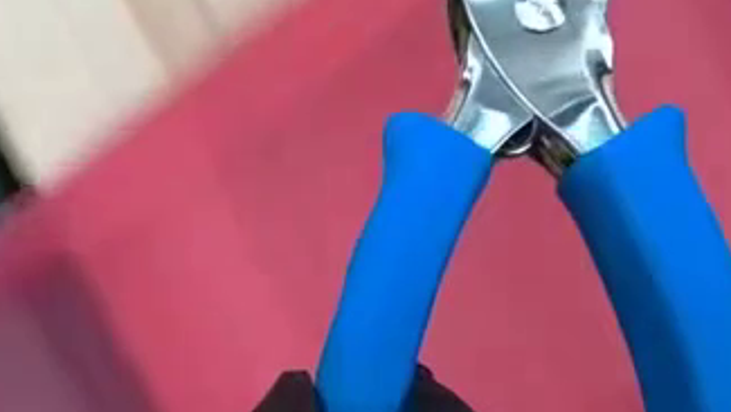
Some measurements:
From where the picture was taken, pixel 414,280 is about 98 millimetres away.
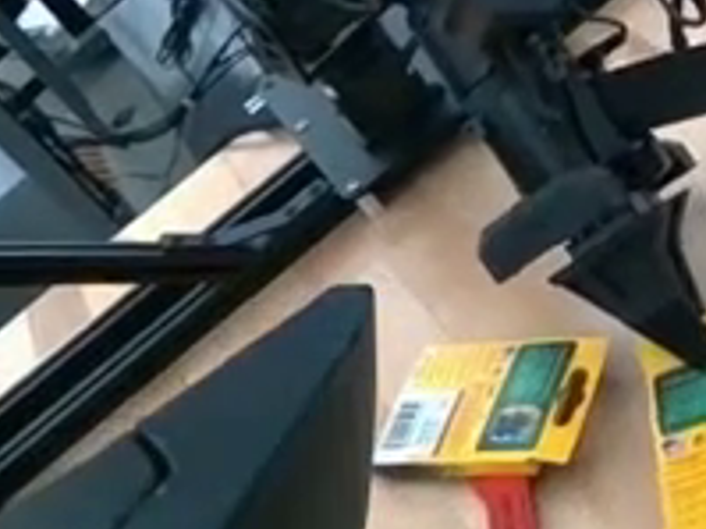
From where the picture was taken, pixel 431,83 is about 754 millimetres away.
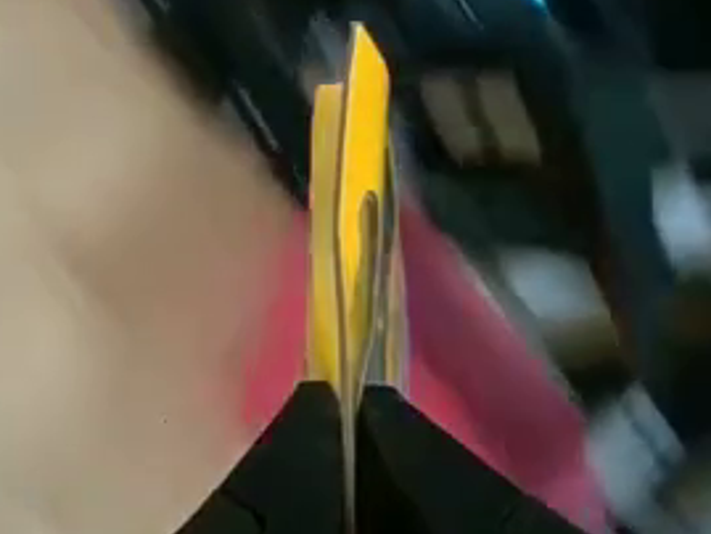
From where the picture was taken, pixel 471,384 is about 599 millimetres away.
